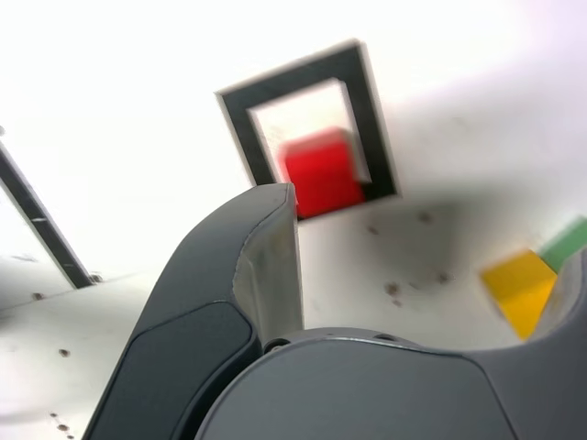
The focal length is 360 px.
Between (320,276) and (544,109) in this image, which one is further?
(320,276)

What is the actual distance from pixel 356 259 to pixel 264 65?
0.155m

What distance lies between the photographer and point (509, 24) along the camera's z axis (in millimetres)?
207

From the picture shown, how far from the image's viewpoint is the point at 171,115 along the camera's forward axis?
24.6 centimetres

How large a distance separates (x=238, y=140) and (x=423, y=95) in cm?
12.5

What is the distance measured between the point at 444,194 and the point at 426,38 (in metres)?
0.103

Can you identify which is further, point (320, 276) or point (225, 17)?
point (320, 276)

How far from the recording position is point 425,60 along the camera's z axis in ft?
0.718

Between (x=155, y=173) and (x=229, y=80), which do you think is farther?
(x=155, y=173)

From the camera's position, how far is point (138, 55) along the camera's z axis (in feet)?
0.758

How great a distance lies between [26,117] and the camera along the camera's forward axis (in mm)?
254

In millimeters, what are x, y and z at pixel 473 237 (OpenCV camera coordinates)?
(136, 13, 265)

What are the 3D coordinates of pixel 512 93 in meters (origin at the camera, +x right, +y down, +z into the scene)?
(0.139, -0.079, 0.223)

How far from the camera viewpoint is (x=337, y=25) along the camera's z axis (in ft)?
0.705

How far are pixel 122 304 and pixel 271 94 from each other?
22.5 centimetres

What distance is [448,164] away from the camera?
0.244 meters

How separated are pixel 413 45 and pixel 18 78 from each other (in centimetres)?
26.3

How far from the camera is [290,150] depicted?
226 millimetres

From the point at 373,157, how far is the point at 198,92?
126 mm

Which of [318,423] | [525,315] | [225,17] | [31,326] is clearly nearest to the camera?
[318,423]

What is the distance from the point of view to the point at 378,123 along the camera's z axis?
0.236 metres

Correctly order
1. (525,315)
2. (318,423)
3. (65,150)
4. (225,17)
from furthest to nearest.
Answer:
(65,150)
(525,315)
(225,17)
(318,423)

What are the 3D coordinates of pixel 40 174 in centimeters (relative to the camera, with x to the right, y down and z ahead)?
(-19.2, -3.5, 27.2)
